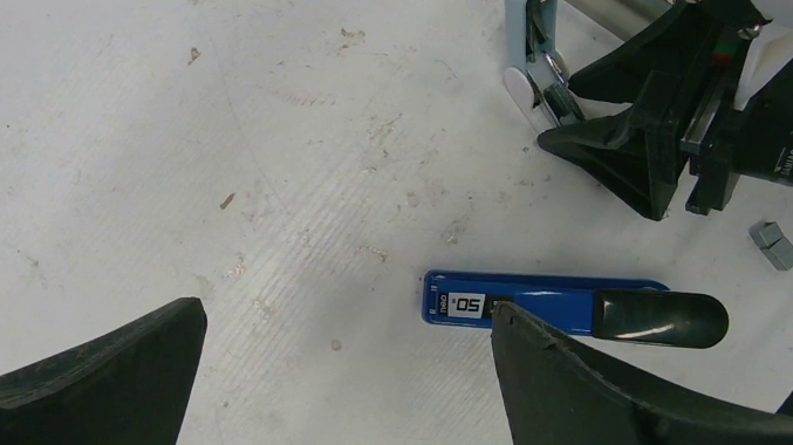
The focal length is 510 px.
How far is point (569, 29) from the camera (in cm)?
31.2
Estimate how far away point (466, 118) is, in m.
0.311
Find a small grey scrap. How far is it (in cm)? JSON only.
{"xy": [771, 241], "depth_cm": 30.4}
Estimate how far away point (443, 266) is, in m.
0.311
